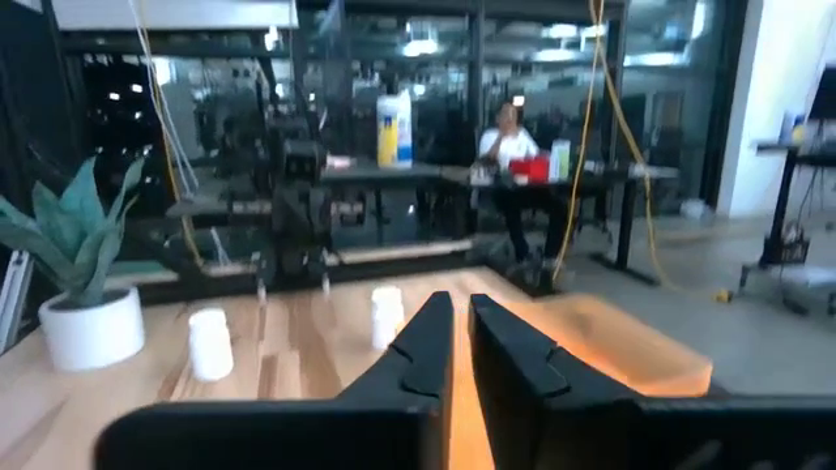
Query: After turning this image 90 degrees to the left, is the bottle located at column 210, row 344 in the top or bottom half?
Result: bottom
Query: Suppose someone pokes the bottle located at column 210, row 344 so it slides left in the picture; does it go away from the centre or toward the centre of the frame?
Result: away from the centre
